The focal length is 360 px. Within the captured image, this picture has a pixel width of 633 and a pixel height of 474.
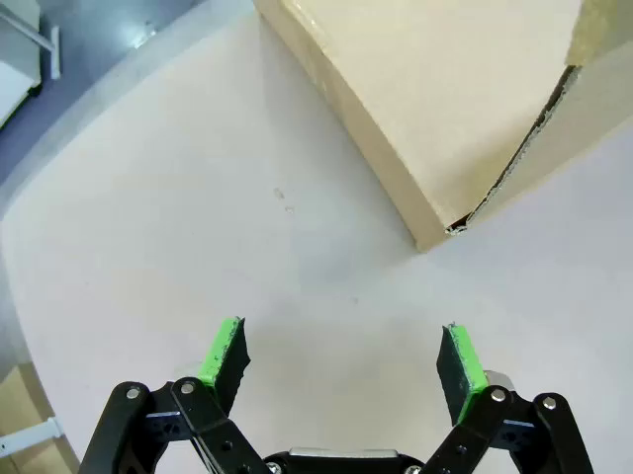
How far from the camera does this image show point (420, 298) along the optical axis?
0.235 meters

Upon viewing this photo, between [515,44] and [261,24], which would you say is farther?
[261,24]

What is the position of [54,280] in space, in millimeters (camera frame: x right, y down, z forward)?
(-258, 38, 285)

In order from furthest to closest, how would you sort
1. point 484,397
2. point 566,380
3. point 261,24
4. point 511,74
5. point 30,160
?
point 30,160 → point 261,24 → point 566,380 → point 511,74 → point 484,397

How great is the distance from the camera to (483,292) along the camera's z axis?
22.8cm

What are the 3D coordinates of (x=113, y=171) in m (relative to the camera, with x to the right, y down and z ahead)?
(-0.184, -0.064, 0.284)

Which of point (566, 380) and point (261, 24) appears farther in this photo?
point (261, 24)

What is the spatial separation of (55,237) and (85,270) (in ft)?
0.190

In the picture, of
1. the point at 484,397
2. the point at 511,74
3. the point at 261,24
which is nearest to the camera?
the point at 484,397

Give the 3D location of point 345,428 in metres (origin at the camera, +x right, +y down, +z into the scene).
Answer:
(0.020, 0.133, 0.233)

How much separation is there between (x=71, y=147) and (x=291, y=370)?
0.997 feet

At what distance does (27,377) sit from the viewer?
3.072 ft

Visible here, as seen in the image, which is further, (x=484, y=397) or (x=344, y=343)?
(x=344, y=343)

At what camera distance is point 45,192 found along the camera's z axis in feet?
0.978

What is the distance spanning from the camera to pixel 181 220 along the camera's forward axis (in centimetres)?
26.7

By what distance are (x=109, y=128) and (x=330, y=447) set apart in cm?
33.7

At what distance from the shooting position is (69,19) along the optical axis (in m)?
1.433

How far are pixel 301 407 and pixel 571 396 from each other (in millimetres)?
209

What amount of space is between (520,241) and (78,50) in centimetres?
204.7

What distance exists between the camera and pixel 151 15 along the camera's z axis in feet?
4.269

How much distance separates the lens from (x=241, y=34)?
0.909ft

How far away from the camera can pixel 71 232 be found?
28.6 centimetres

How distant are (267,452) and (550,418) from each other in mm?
221
